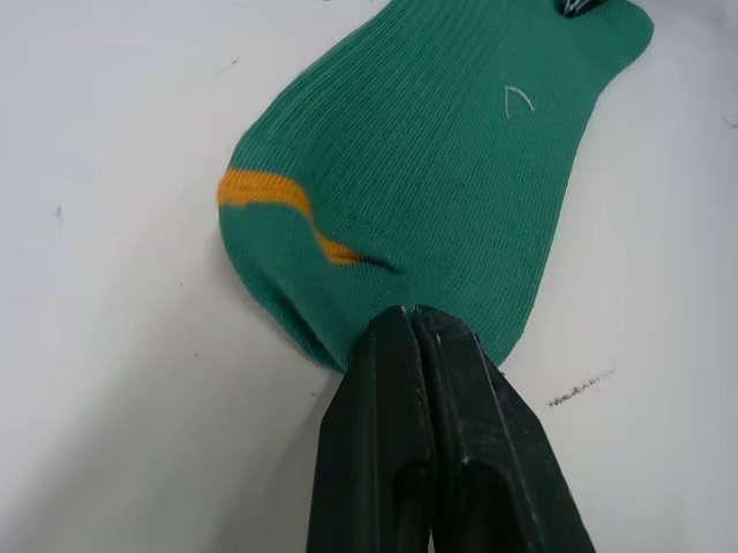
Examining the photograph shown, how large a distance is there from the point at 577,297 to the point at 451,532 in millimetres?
76

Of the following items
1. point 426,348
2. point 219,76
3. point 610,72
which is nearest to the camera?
point 426,348

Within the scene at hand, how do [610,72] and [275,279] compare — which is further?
[610,72]

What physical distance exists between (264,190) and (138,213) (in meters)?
0.039

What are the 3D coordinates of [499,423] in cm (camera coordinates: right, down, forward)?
(1.8, 2.0, 6.1)

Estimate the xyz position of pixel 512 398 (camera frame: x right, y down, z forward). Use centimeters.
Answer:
(2.1, 1.8, 6.6)

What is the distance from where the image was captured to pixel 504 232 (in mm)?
116

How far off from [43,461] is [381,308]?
0.234 feet

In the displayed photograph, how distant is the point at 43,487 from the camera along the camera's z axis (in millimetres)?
83

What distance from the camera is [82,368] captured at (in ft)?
0.305

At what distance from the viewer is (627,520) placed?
95 millimetres

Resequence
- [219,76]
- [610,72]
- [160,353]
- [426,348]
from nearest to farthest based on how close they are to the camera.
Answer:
[426,348] → [160,353] → [219,76] → [610,72]

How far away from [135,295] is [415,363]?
0.222ft

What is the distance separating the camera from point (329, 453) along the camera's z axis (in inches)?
2.33

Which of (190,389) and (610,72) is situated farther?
(610,72)

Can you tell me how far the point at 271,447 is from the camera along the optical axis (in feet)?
0.294

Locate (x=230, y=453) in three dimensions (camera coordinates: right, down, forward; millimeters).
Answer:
(-27, 35, 89)

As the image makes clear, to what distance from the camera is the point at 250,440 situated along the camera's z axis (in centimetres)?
9.0

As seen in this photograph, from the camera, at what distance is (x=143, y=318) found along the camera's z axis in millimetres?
99

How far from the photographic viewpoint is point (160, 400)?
0.301ft

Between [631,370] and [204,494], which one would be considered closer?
[204,494]

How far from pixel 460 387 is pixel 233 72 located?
118mm

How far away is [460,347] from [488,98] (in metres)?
0.090
